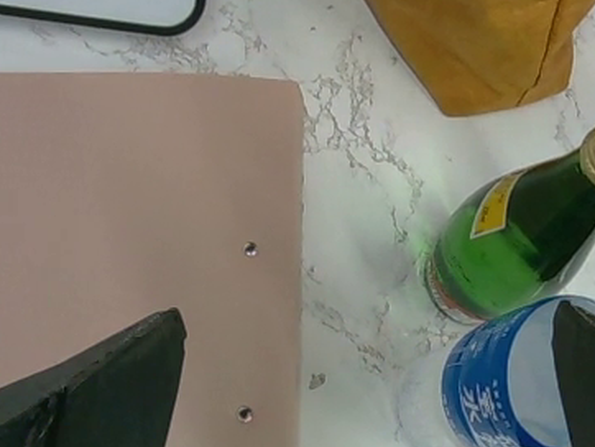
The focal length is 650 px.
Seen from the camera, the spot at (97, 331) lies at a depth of 34.5 cm.
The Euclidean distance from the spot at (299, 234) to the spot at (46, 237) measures 13.7 cm.
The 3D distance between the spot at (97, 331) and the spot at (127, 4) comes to 19.3 cm.
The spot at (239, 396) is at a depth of 33.3 cm.
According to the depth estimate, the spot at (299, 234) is 37.3 cm from the camera.
